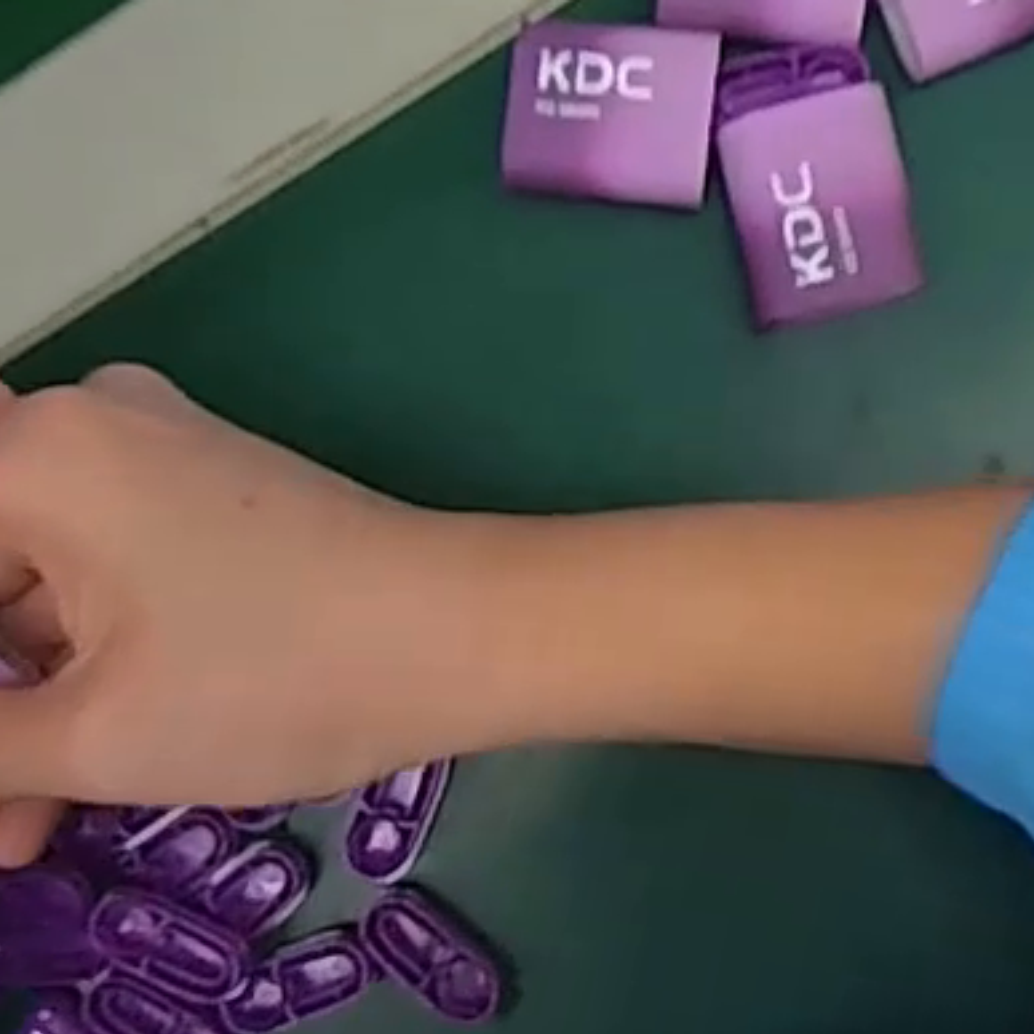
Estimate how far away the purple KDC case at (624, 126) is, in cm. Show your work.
Edges: (503, 115), (712, 115)
Real size ≈ 4.3 cm
Size in the image = 712 − 503 = 209 px
Focal length ≈ 1520 px
Depth = focal length × real size / size in the image = 1520 × 4.3 / 209 = 31.3 cm
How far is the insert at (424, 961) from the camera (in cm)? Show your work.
Edges: (373, 904), (498, 1012)
Real size ≈ 3.5 cm
Size in the image = √((498 − 373)² + (1012 − 904)²) = 165 px
Depth = focal length × real size / size in the image = 1520 × 3.5 / 165 = 32.2 cm
